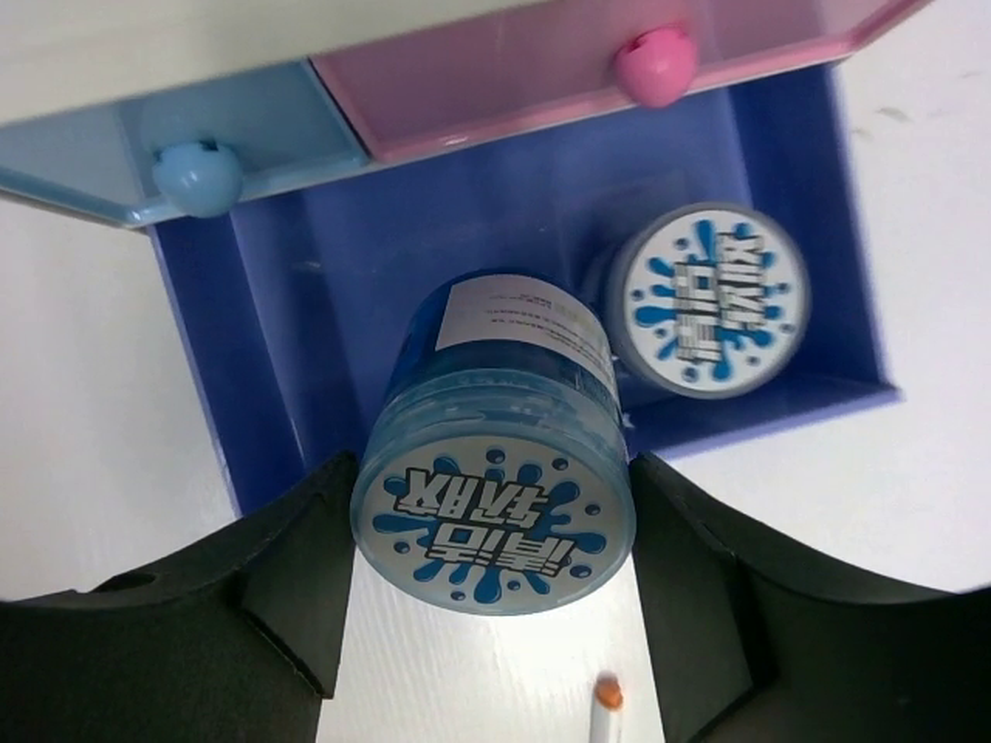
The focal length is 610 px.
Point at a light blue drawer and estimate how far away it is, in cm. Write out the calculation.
Pixel: (270, 119)
Edge pixels: (9, 192), (343, 117)
Apparent size = √((343 - 9)² + (192 - 117)²) = 342 px
True size ≈ 7.4 cm
Distance = focal length · true size / apparent size = 610 · 7.4 / 342 = 13.2 cm
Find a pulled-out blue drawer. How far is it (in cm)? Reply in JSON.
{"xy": [298, 287], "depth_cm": 25.9}
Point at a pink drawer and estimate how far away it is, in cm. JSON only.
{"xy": [517, 70], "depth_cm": 14.0}
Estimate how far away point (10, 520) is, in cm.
26.1
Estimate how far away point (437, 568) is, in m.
0.142
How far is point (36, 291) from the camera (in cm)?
25.4
